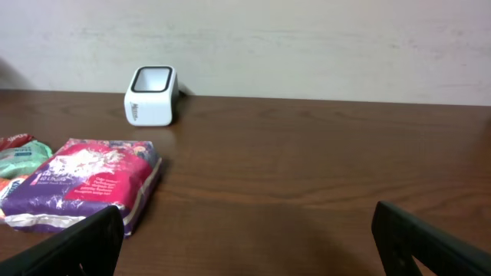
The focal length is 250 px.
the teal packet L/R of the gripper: Left.
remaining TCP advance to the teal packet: 216 mm.
